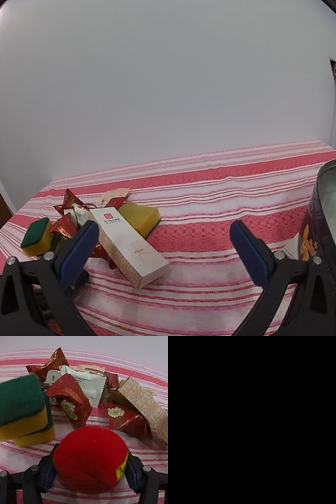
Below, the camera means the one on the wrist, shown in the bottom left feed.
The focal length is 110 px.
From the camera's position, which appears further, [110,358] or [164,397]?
[110,358]

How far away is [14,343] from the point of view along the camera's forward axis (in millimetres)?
332

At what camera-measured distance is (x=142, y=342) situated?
305 millimetres

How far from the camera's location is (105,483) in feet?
0.257

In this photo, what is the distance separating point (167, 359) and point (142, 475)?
502mm

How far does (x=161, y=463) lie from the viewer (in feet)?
0.422

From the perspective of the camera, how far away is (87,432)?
0.307 ft

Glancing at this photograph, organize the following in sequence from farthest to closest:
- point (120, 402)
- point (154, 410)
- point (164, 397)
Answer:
point (164, 397)
point (120, 402)
point (154, 410)

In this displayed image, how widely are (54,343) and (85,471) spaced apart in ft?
1.433

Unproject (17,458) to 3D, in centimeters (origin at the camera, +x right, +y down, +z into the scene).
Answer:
(-8.2, 4.8, 11.6)

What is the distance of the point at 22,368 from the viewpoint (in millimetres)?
285

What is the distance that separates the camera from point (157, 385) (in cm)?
30.4

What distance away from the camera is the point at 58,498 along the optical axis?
0.321 feet

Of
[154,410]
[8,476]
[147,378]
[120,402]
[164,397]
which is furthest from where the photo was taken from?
[147,378]

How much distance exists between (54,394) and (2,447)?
10.0cm

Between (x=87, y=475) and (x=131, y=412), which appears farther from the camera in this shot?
(x=131, y=412)

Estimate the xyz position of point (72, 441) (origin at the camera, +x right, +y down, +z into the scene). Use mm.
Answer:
(-9, 17, 89)

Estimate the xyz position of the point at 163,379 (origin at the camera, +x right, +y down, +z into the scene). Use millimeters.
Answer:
(317, -156, 348)

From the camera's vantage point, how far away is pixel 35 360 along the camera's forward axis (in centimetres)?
32.2

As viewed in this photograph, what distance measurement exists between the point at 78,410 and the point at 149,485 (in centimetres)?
10.5

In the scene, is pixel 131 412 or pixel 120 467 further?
pixel 131 412

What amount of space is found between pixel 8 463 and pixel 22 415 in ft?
0.260

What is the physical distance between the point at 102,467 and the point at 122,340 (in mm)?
417
